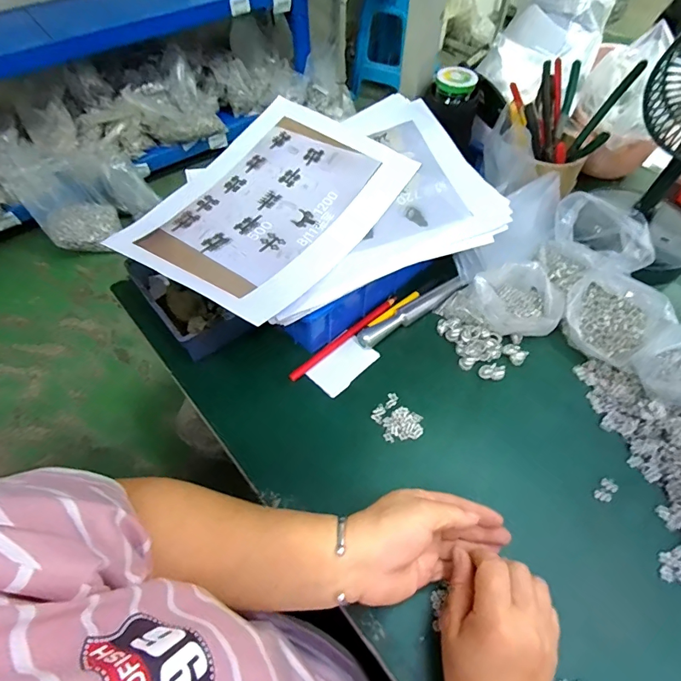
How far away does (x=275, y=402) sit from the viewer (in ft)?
1.44

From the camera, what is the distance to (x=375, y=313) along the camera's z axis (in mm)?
496

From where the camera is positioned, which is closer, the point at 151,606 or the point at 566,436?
the point at 151,606

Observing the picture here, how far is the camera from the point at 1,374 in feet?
4.50

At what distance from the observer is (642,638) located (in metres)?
0.33

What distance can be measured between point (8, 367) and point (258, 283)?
1.45m

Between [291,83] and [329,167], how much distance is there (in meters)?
1.58

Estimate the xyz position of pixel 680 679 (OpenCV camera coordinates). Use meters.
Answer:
(0.257, 0.257, 0.311)

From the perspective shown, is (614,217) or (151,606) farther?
(614,217)

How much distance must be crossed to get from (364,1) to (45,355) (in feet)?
6.37

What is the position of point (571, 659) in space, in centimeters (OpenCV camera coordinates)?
(17.8, 24.7, 31.7)

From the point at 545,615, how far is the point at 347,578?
145 millimetres

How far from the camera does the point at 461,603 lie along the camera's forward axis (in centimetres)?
30.0

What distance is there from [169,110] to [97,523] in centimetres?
188.8

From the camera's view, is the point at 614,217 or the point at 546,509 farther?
the point at 614,217

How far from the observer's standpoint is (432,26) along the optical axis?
1.518 feet

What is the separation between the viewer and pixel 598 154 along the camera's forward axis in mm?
600

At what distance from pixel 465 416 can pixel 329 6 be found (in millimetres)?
1789

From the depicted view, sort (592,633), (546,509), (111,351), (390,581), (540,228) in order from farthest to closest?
1. (111,351)
2. (540,228)
3. (546,509)
4. (592,633)
5. (390,581)

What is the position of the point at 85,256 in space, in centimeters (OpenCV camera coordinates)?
(-102.8, -33.8, 165.3)

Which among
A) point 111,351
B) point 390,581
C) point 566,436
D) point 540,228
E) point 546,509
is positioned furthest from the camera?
point 111,351

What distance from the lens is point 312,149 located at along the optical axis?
0.49 metres

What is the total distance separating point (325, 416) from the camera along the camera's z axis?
43.1 centimetres
